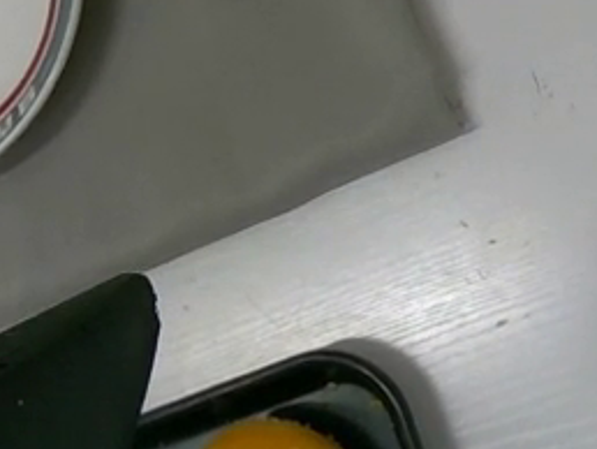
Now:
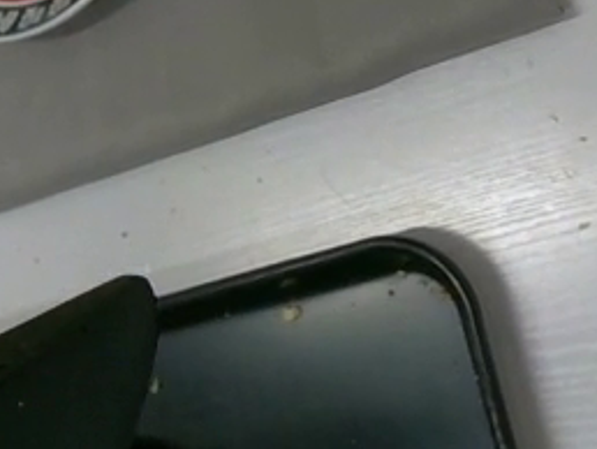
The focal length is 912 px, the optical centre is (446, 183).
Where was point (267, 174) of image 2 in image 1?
[192, 301]
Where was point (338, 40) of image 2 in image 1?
[254, 167]
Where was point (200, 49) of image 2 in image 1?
[119, 186]
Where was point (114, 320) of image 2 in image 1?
on the gripper
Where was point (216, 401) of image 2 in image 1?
out of view
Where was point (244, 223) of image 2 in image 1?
[172, 351]
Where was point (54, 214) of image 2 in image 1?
out of view
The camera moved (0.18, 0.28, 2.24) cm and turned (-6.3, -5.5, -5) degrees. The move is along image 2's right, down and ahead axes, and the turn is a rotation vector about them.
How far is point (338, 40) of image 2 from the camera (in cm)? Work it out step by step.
Same point in image 1: (254, 167)
Lens distortion: small
With the camera's turn undone = (254, 167) rotated by (6.3, 5.5, 5) degrees = (349, 54)
Disparity in y = 54 - 40 = 14 px
Pixels from centre = 54 - 183 = -129 px
Depth = (focal length * move down - pixels from centre * move ahead) / disparity = (912 * 0.28 - (-129) * 2.24) / 14 = (255.36 - (-288.96)) / 14 = 544.32 / 14 = 38.9 cm
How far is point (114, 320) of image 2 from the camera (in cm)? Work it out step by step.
Same point in image 1: it moves with the camera, so can't triangulate
Estimated depth: about 13.1 cm
